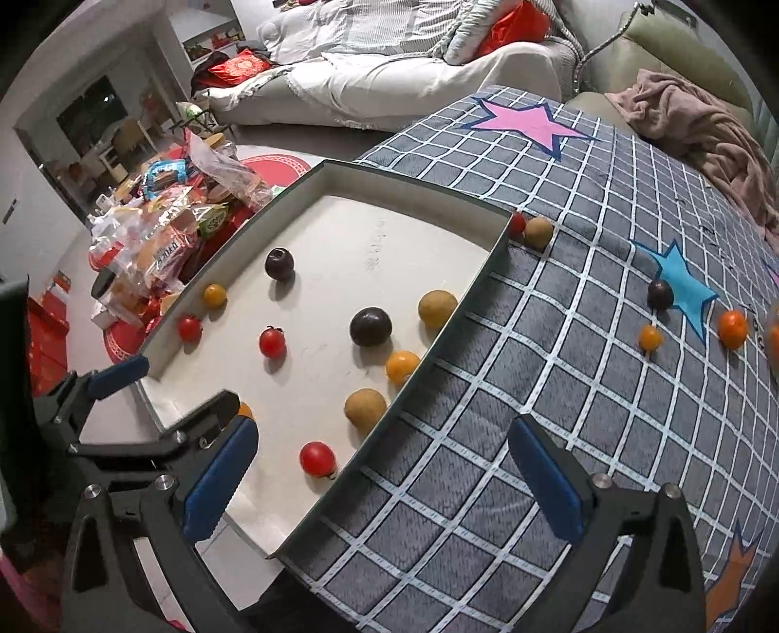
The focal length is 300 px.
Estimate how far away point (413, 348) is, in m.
0.203
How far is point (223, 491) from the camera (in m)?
0.074
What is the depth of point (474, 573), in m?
0.130
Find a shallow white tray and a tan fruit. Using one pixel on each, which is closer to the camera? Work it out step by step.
Shallow white tray: pixel (369, 236), depth ≈ 25.7 cm
Tan fruit: pixel (436, 306), depth ≈ 19.0 cm
Comparison: 19.0 < 25.7
Closer to the camera: tan fruit
